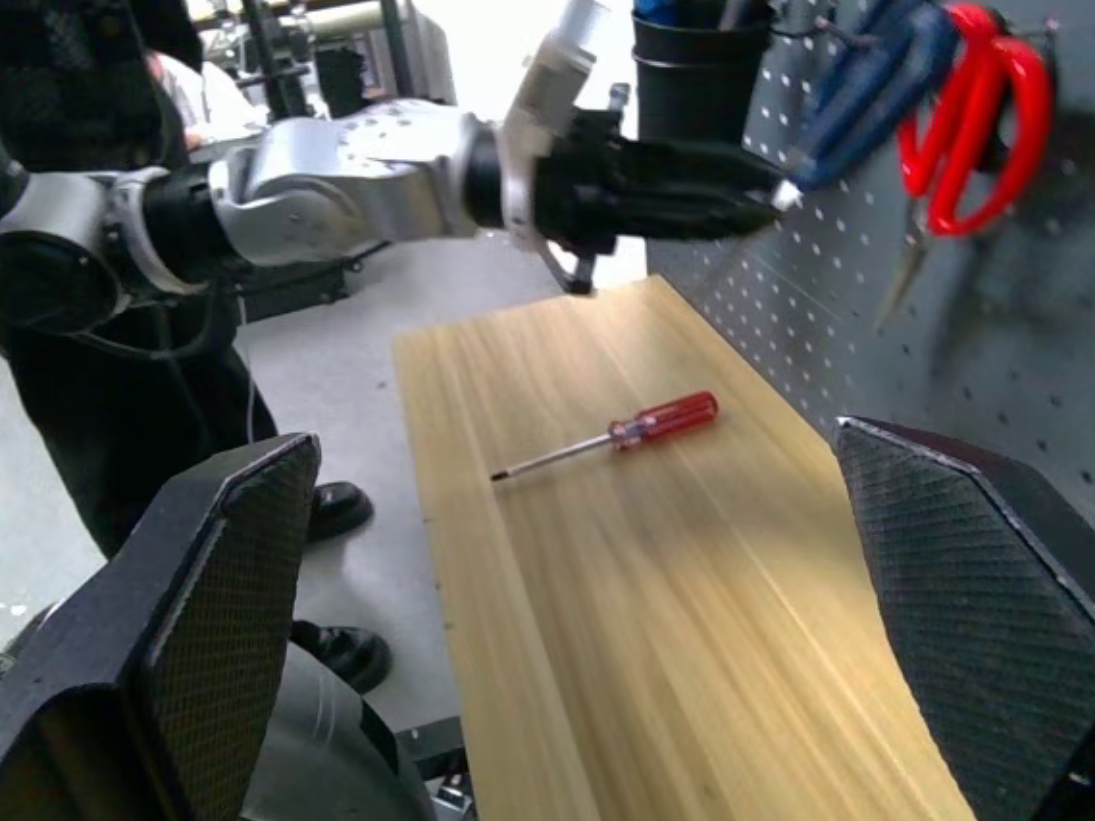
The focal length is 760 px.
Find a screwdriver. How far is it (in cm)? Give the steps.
Pixel: (697, 410)
Edge pixels: (490, 477), (716, 404)
Size in the image = √((716 - 490)² + (477 - 404)²) = 237 px
True size ≈ 17.8 cm
Distance from the camera = focal length · true size / size in the image = 760 · 17.8 / 237 = 57.1 cm
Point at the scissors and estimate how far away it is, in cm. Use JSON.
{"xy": [1001, 64], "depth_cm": 27.6}
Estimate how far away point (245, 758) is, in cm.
7.5
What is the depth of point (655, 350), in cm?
67.6
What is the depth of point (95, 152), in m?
0.732
